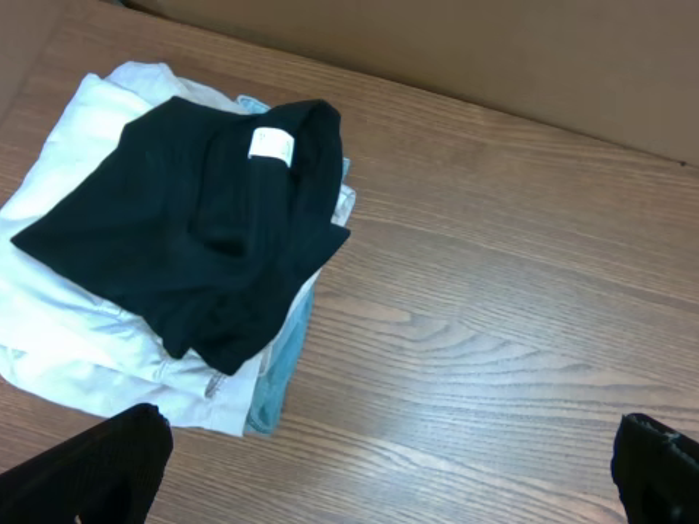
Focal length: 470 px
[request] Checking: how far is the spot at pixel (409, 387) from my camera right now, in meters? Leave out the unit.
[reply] 0.450
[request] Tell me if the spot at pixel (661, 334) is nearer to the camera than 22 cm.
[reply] no
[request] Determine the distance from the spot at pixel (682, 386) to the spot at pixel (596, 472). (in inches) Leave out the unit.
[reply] 5.0
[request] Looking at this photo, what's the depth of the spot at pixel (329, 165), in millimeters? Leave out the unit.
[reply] 390
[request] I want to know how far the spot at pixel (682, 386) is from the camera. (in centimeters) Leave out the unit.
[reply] 44.4
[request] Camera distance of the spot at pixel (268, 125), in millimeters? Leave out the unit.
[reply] 366
